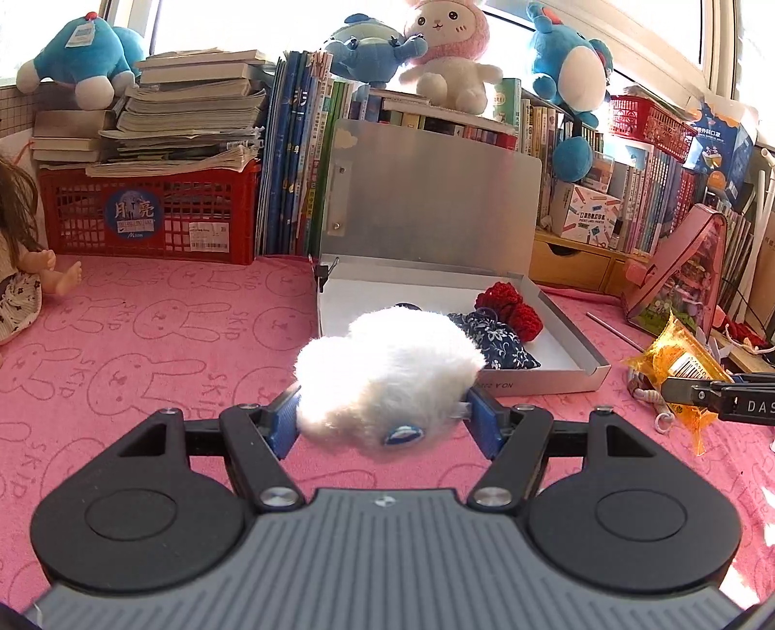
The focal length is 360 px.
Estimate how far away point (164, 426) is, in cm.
8.0
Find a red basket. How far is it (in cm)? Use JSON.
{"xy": [146, 213], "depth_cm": 41.8}
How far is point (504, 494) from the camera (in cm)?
6.0
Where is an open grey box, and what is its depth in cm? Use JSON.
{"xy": [548, 376], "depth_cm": 30.9}
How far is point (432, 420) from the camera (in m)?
0.124
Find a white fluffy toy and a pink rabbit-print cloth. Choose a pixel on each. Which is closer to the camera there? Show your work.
White fluffy toy: pixel (388, 378), depth ≈ 12.6 cm
Pink rabbit-print cloth: pixel (146, 349), depth ≈ 27.9 cm
Comparison: 12.6 < 27.9
Closer to the camera: white fluffy toy
